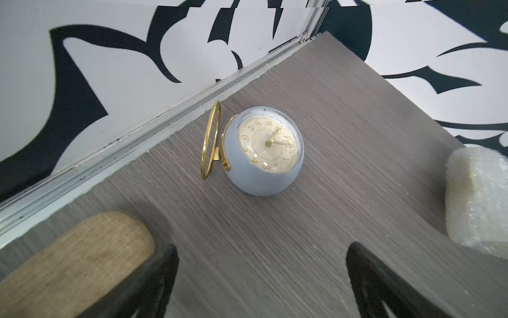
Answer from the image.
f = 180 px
TCP lateral offset to the clock:
0.8 centimetres to the right
axial distance tip to the clock:
12.5 centimetres
